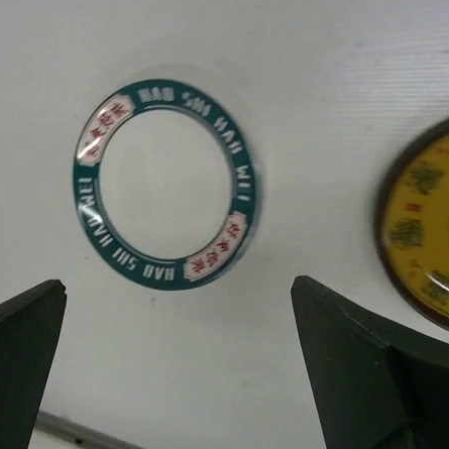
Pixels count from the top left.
[request] In 3D, how far are the fingertips from the small yellow plate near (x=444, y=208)? Tell me briefly.
[reply] I estimate 21.3cm.
